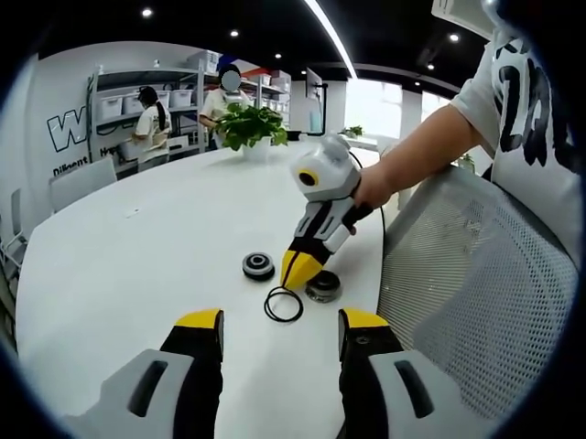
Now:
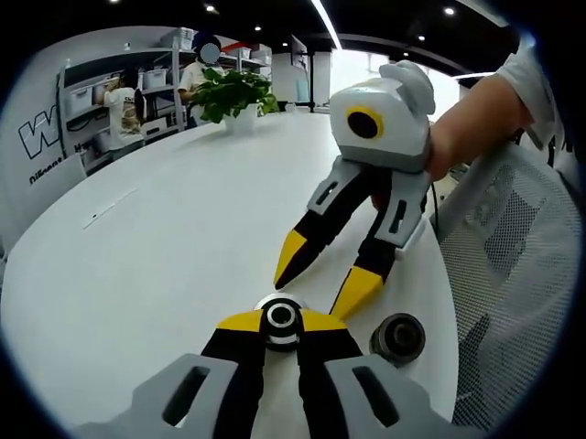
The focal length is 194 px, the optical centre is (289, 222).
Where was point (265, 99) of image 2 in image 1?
[276, 133]
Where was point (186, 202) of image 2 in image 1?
[211, 209]
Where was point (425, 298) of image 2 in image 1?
[354, 272]
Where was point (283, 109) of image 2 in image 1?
[296, 138]
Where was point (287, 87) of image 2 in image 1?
[303, 116]
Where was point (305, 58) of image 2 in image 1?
[319, 89]
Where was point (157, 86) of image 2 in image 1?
[182, 105]
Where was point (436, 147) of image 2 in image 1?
[364, 176]
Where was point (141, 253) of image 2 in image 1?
[179, 234]
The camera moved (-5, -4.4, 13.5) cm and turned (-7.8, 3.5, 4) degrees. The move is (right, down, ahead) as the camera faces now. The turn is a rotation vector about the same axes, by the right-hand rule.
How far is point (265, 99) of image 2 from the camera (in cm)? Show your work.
Same point in image 1: (276, 133)
Lens distortion: too large to triangulate
Depth ≈ 65.3 cm
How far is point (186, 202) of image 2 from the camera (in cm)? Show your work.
Same point in image 1: (211, 209)
Lens distortion: too large to triangulate
Depth ≈ 28.1 cm
